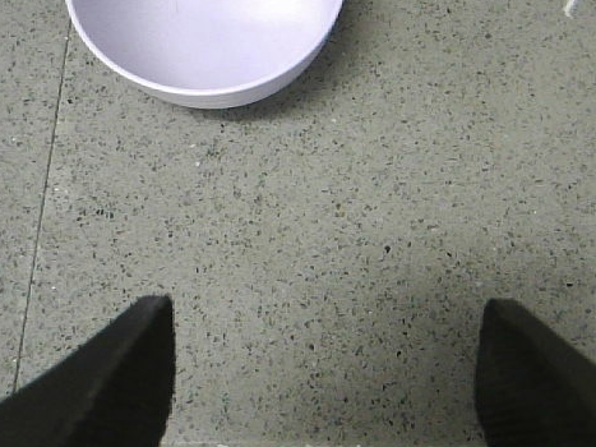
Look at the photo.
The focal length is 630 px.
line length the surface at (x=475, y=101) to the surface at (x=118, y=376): 28.9 centimeters.
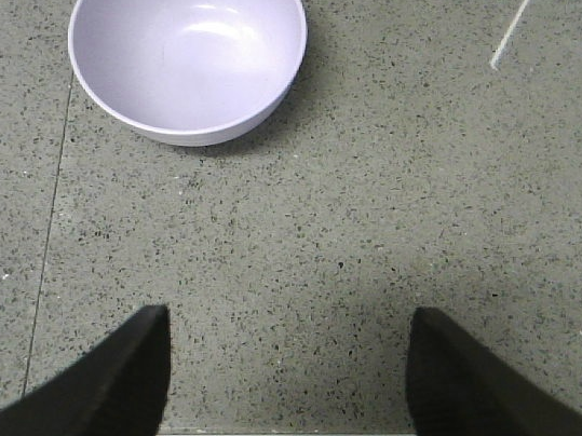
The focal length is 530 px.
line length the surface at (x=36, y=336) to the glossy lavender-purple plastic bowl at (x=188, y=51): 19.6 centimeters.
